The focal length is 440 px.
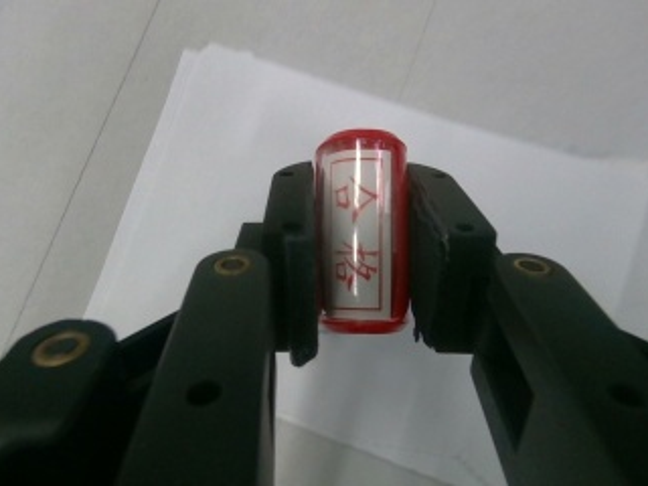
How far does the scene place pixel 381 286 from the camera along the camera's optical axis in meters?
0.101

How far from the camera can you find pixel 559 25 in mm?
149

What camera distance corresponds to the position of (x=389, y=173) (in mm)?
104

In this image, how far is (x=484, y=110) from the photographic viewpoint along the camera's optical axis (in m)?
0.146

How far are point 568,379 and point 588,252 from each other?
99mm

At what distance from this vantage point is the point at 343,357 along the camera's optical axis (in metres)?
0.136

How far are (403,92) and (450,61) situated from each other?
2.0 cm

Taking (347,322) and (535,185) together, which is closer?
(347,322)

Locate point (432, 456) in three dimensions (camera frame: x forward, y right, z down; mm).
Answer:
(132, 33, 64)

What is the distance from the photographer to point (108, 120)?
0.492 feet

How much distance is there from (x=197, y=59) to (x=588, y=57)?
0.133 metres

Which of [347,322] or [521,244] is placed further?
[521,244]

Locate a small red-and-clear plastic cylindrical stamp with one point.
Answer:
(359, 235)

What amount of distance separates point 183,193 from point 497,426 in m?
0.113

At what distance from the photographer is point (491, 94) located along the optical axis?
0.146 metres

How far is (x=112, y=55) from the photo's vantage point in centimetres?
15.3

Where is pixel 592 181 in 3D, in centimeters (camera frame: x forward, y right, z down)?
(14.0, 8.6, -2.0)

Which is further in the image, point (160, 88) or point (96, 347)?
point (160, 88)
